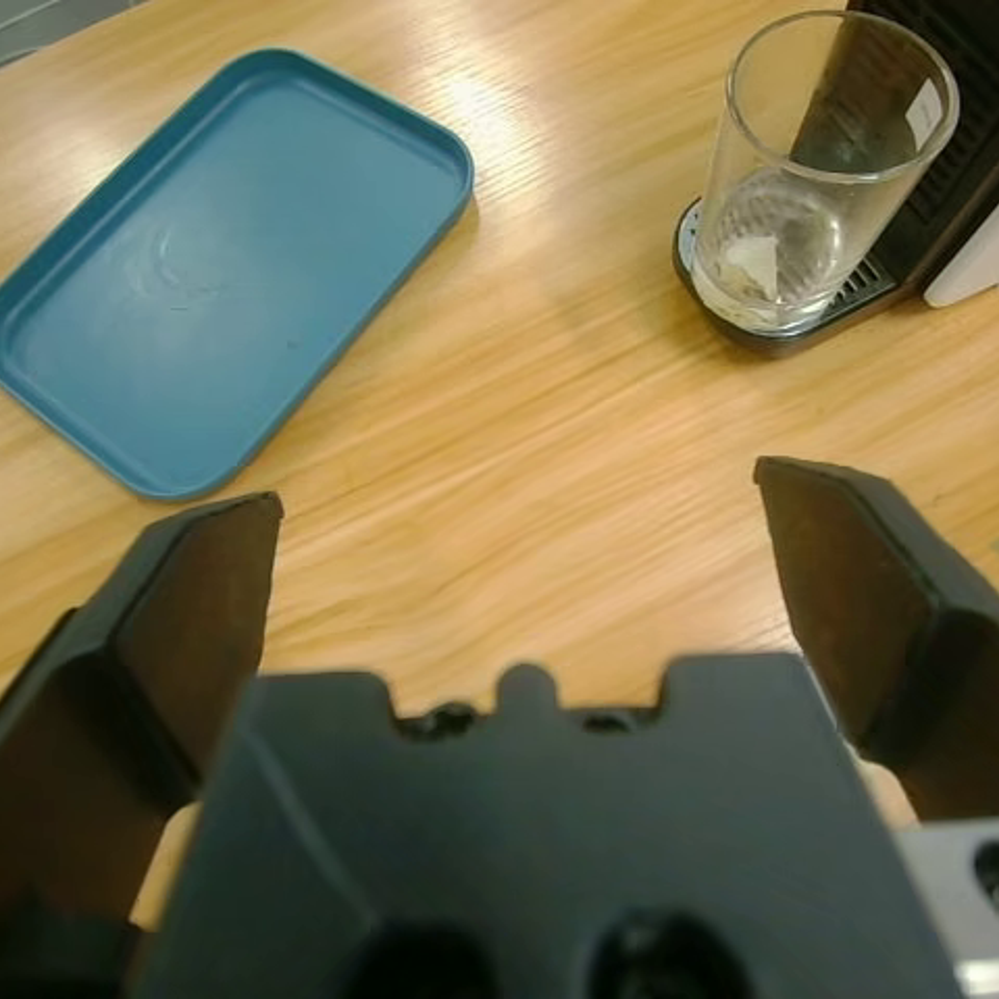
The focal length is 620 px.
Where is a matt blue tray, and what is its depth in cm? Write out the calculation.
Pixel: (186, 306)
Edge pixels: (67, 438), (372, 91)
Span in pixels = √((372 - 67)² + (438 - 91)²) = 462 px
Real span ≈ 23.9 cm
Depth = focal length × real span / span in pixels = 620 × 23.9 / 462 = 32.1 cm
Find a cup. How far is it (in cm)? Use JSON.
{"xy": [839, 115], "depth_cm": 23.1}
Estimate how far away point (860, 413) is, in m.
0.280
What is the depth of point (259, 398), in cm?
29.6
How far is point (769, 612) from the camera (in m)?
0.259
